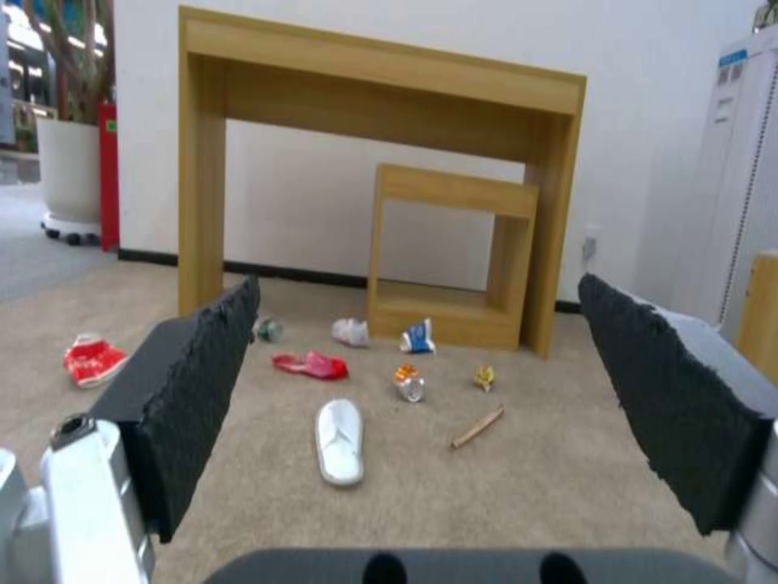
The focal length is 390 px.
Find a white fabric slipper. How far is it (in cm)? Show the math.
Location: (339, 420)
Opposite edges: (316, 442), (361, 442)
Apparent size = 361 - 316 = 45 px
Real size ≈ 9.5 cm
Distance from the camera = focal length × real size / apparent size = 390 × 9.5 / 45 = 82.3 cm
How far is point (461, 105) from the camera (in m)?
1.64
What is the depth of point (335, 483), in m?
0.74
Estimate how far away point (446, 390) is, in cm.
114.4
